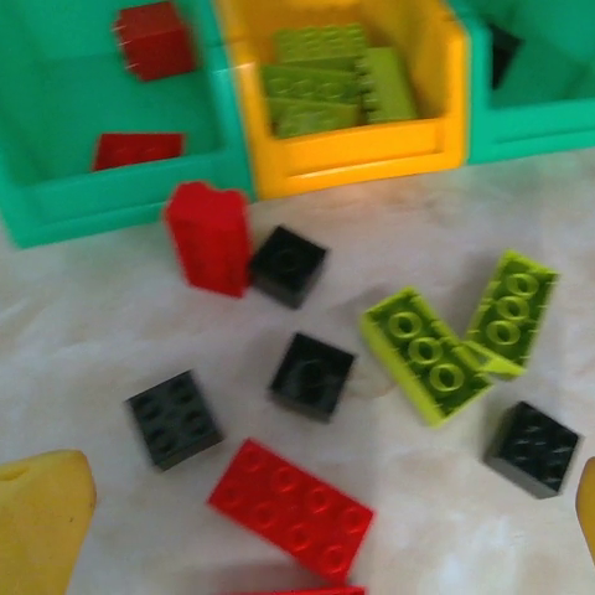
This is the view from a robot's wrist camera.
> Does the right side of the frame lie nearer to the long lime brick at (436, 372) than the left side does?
Yes.
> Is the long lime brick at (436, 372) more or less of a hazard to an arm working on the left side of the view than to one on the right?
Less.
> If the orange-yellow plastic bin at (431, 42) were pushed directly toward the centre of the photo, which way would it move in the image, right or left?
Left.
